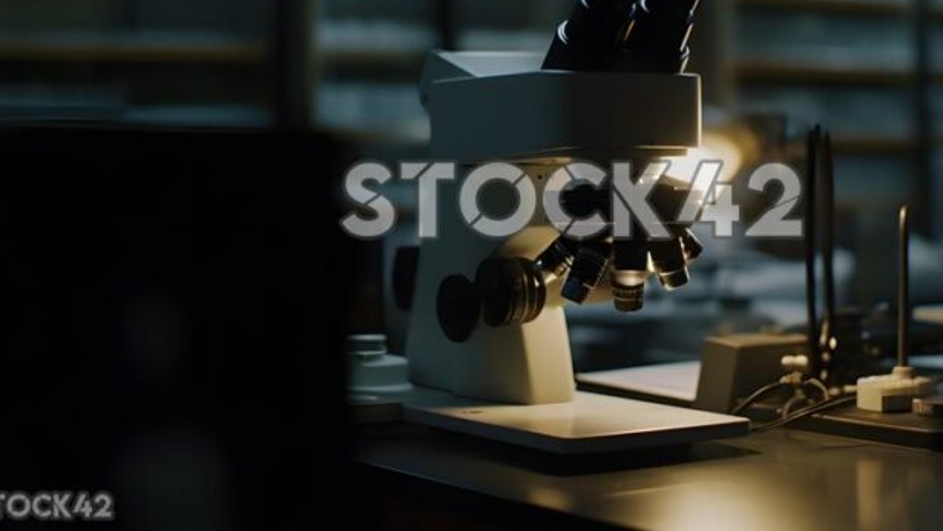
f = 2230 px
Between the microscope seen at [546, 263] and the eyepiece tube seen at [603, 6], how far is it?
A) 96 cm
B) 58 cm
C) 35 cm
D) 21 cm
D
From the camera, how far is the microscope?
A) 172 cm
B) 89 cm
A
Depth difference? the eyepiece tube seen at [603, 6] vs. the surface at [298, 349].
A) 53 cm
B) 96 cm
A
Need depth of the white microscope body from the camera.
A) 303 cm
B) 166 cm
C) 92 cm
B
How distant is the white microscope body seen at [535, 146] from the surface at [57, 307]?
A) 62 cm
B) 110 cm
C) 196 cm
A
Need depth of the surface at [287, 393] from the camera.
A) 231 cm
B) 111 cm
B
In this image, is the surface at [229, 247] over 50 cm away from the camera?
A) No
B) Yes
B
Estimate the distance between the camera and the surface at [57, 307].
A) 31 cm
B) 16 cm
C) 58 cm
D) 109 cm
D
